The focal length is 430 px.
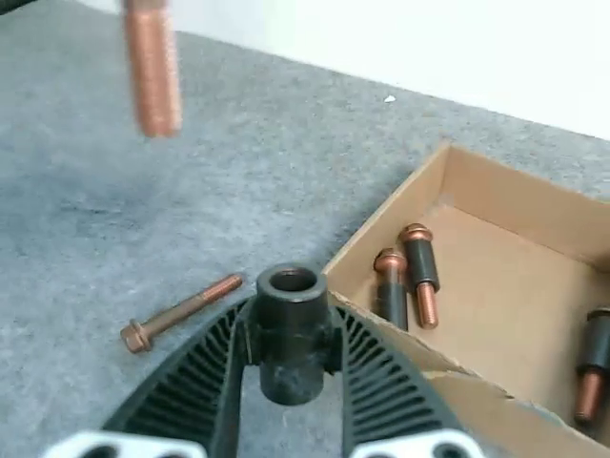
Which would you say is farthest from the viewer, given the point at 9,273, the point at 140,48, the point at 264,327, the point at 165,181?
the point at 165,181

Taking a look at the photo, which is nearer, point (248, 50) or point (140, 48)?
point (140, 48)

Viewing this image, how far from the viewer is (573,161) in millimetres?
392

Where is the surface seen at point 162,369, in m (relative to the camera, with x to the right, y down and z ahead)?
(-0.032, 0.029, 0.090)

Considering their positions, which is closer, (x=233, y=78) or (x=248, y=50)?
(x=233, y=78)

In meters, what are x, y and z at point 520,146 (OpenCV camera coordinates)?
(0.194, -0.078, 0.408)

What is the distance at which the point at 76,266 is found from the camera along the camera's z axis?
11.28 inches

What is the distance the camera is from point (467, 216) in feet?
1.080

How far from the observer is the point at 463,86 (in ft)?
1.488

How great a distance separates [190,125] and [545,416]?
1.206ft

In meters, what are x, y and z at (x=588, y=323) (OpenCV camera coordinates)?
(0.160, 0.055, 0.253)

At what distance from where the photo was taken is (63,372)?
0.234 m

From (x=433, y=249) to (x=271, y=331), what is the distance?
217 mm

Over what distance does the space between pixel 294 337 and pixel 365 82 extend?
43.7cm

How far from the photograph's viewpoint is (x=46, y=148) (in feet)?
1.248

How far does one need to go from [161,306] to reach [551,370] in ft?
0.755

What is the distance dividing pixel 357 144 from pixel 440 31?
148 mm

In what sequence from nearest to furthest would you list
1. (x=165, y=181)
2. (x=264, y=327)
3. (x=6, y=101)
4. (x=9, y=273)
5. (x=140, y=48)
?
1. (x=140, y=48)
2. (x=264, y=327)
3. (x=9, y=273)
4. (x=165, y=181)
5. (x=6, y=101)

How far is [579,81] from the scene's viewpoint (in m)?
0.404

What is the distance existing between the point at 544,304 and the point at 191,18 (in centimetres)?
51.4

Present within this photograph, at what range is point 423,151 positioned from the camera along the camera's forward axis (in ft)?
1.303

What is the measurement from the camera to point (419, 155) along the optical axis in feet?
1.285

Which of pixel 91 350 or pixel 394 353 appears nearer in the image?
pixel 394 353
